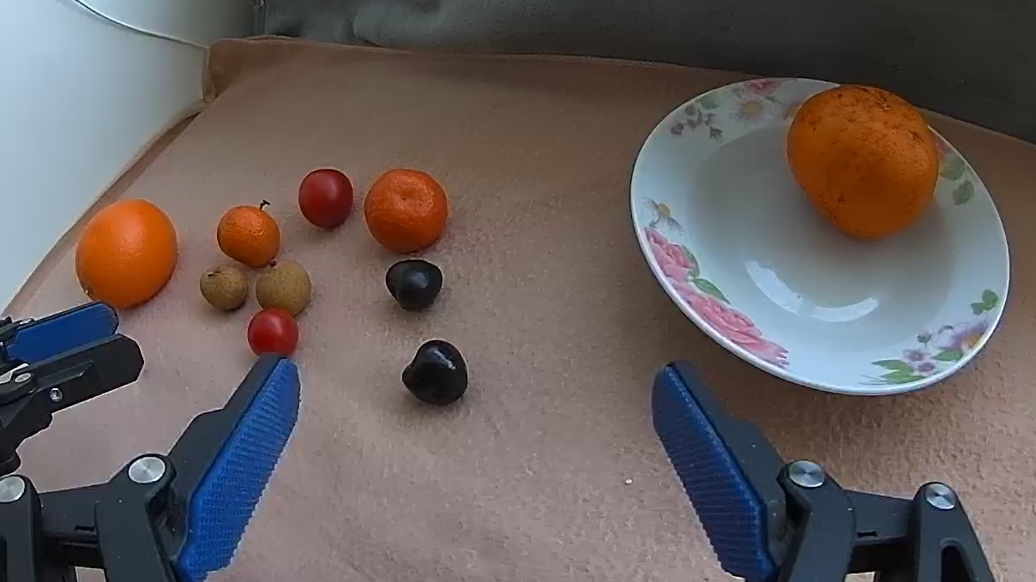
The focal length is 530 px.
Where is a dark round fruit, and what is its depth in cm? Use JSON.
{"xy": [436, 376], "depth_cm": 19.2}
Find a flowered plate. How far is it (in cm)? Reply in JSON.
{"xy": [817, 306], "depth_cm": 17.6}
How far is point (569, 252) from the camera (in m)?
0.236
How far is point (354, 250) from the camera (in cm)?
27.4
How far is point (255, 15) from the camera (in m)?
0.446
